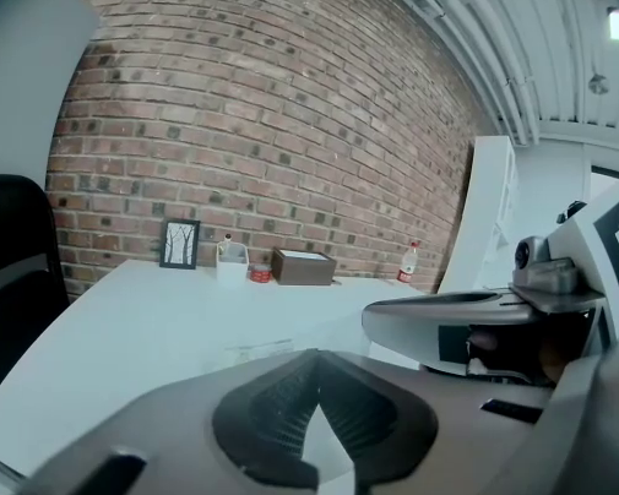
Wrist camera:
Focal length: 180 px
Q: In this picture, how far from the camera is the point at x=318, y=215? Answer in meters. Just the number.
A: 0.710
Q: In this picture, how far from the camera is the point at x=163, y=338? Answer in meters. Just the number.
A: 0.243
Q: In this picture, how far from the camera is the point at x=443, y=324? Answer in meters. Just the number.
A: 0.072
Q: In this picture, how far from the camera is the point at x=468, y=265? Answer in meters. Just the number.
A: 1.033
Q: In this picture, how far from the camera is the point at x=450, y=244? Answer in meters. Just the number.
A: 1.242
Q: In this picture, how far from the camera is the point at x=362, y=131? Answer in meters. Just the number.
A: 0.694
